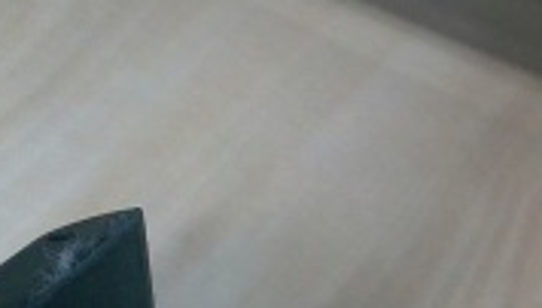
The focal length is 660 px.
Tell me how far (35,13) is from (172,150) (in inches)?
2.16

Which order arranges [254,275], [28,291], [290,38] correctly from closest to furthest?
[28,291], [254,275], [290,38]

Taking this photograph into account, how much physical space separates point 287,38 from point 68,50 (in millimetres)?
50

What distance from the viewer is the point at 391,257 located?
0.404 ft

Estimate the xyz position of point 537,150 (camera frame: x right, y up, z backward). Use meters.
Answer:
(0.055, 0.001, -0.129)

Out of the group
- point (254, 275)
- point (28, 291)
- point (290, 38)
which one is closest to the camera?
point (28, 291)

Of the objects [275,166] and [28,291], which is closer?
[28,291]

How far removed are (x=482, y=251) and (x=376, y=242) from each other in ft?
0.068

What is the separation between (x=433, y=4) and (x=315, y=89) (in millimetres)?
36

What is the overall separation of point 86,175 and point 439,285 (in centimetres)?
7.6

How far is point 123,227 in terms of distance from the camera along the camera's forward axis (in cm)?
8.5

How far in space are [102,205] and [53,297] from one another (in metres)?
0.070

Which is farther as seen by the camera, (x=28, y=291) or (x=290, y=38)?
(x=290, y=38)

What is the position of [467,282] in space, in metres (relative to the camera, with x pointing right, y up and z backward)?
(0.036, -0.024, -0.118)

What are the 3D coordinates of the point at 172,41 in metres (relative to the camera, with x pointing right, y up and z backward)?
(-0.021, 0.025, -0.162)

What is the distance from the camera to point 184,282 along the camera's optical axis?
129mm

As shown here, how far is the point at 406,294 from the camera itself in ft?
0.390

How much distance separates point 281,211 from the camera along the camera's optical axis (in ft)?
0.436

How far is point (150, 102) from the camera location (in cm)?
15.3

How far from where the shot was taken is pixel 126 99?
0.155 m

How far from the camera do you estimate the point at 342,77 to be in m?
0.148

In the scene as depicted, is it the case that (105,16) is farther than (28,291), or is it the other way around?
(105,16)

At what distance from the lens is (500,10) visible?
15.1 cm
